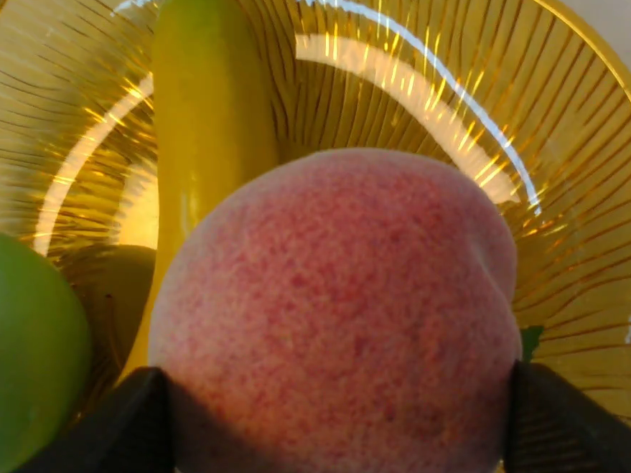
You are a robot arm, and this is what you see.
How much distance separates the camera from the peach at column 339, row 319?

9.8cm.

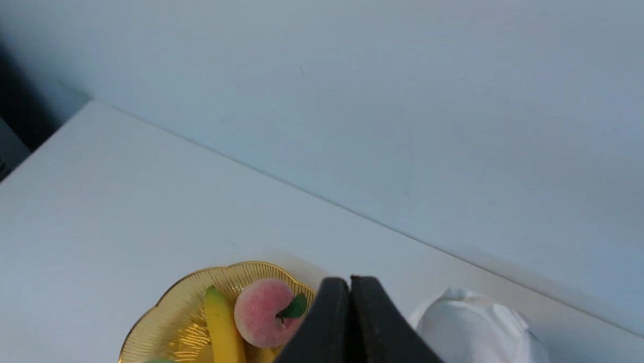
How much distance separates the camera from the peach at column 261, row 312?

49.7cm.

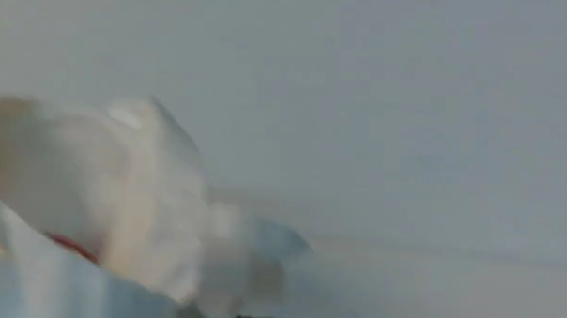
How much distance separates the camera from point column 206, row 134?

60.1cm.

